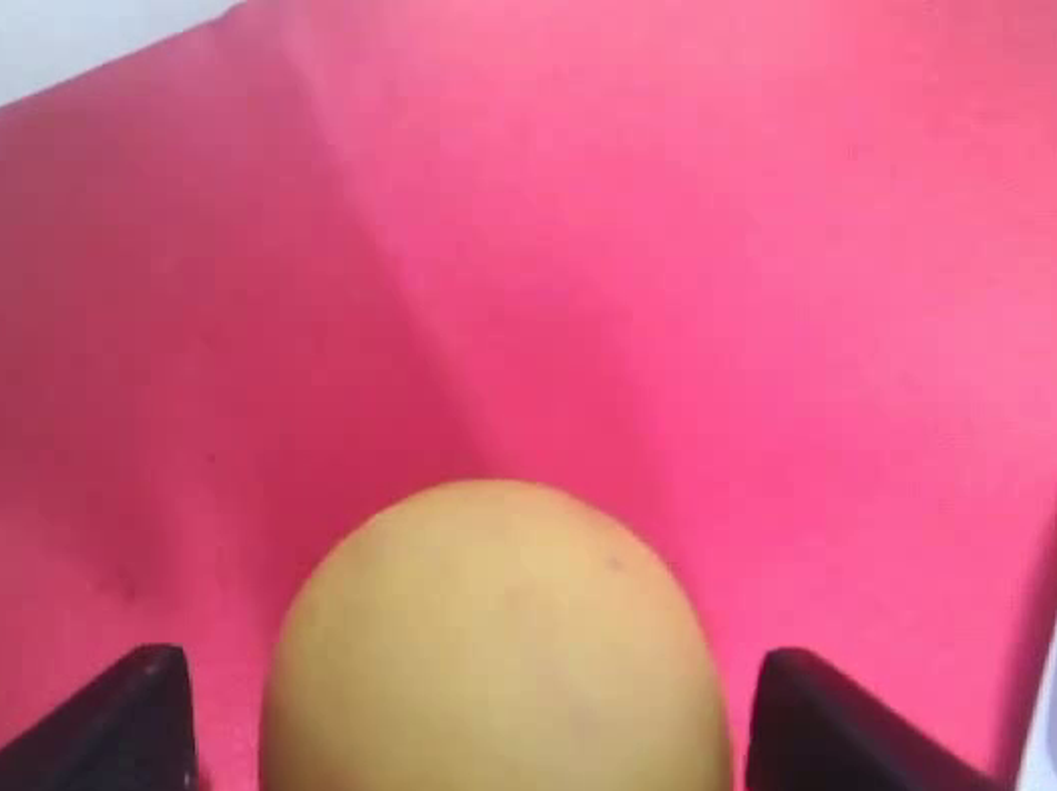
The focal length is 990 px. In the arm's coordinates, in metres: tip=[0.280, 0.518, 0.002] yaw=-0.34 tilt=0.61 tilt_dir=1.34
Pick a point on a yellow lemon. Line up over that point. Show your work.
Yellow lemon: at (493, 705)
Where the gripper would land: (463, 705)
Gap right in the image ≈ 0.004 m
Gap up in the image ≈ 0.000 m
Image right, in the arm's axes = (cos(yaw), sin(yaw)) = (cos(-0.34), sin(-0.34)) = (0.943, -0.333)
Image up, in the arm's axes = (-sin(yaw), cos(yaw)) = (0.333, 0.943)
Move = gap right × image right + gap up × image up = 0.004 × (0.943, -0.333) + 0.000 × (0.333, 0.943) = (0.004, -0.001) m
New position = tip + move = (0.280, 0.518) + (0.004, -0.001) = (0.284, 0.517) m
Distance to move = √(0.004² + (-0.001)²) = 0.004 m
Lined up already (within 0.02 m)? 0.004 < 0.02, so yes
